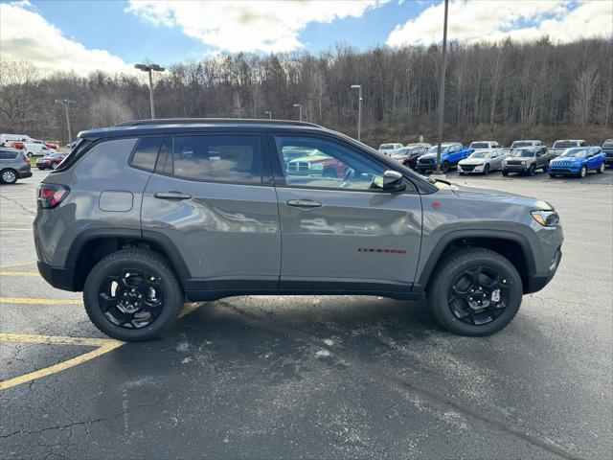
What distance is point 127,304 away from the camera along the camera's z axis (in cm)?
336

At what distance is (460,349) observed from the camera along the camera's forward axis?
3.30 m

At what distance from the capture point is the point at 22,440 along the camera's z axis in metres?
2.23

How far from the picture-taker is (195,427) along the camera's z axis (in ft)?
7.75

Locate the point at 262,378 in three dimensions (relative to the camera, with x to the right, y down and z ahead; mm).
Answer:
(-326, 1106, 2879)

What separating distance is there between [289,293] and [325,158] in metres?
1.21

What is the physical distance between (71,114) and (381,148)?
65.2 metres

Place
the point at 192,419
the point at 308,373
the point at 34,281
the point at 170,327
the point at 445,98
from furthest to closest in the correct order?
the point at 445,98
the point at 34,281
the point at 170,327
the point at 308,373
the point at 192,419

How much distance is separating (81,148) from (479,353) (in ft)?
12.4

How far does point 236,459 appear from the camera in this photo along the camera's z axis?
6.95ft

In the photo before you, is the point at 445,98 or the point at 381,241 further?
the point at 445,98

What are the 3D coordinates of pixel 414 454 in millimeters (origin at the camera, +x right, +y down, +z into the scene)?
(601, 1254, 2150)

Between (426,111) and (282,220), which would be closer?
(282,220)

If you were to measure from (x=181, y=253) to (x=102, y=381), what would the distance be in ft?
3.57

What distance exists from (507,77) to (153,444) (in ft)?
253

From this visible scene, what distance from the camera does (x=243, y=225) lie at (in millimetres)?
3137

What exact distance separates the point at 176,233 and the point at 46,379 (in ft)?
4.64

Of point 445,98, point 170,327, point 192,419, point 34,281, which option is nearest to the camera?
point 192,419

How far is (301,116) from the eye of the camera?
72.1 metres

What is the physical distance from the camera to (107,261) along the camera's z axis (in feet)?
10.6

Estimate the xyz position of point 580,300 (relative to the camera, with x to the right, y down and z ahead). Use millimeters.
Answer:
(3108, 797, 4363)

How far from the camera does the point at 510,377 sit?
290cm
